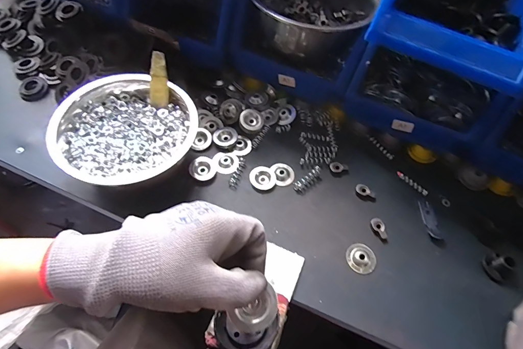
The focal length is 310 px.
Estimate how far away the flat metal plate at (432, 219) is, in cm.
45.1
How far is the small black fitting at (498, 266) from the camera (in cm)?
41.2
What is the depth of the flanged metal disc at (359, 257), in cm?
41.3
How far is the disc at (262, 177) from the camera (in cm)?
46.8
